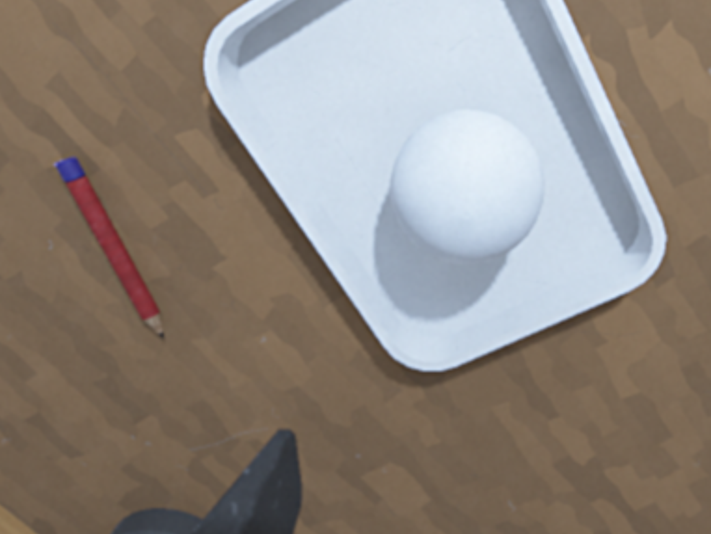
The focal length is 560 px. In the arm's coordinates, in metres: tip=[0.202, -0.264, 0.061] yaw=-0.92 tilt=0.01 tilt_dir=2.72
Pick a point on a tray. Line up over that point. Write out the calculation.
Tray: at (410, 66)
Spot straight below the gripper: (491, 227)
Offset right in the picture ≈ -0.036 m
Offset up in the picture ≈ 0.054 m
Picture right, in the arm's axes = (cos(yaw), sin(yaw)) = (cos(-0.92), sin(-0.92)) = (0.606, -0.796)
Picture up, in the arm's axes = (-sin(yaw), cos(yaw)) = (0.796, 0.606)
Move = offset right × picture right + offset up × picture up = -0.036 × (0.606, -0.796) + 0.054 × (0.796, 0.606) = (0.021, 0.061) m
Target = tip + move = (0.202, -0.264) + (0.021, 0.061) = (0.223, -0.203) m
Distance to move = √(0.021² + 0.061²) = 0.065 m
Lined up before moving (within 0.02 m)? 0.065 ≥ 0.02, so no
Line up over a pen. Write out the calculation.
Pen: at (110, 240)
Spot straight below the gripper: (491, 227)
Offset right in the picture ≈ -0.196 m
Offset up in the picture ≈ -0.034 m
Picture right, in the arm's axes = (cos(yaw), sin(yaw)) = (cos(-0.92), sin(-0.92)) = (0.606, -0.796)
Picture up, in the arm's axes = (-sin(yaw), cos(yaw)) = (0.796, 0.606)
Move = offset right × picture right + offset up × picture up = -0.196 × (0.606, -0.796) + (-0.034) × (0.796, 0.606) = (-0.146, 0.135) m
Target = tip + move = (0.202, -0.264) + (-0.146, 0.135) = (0.056, -0.129) m
Distance to move = √((-0.146)² + 0.135²) = 0.199 m
Lined up before moving (within 0.02 m)? 0.199 ≥ 0.02, so no
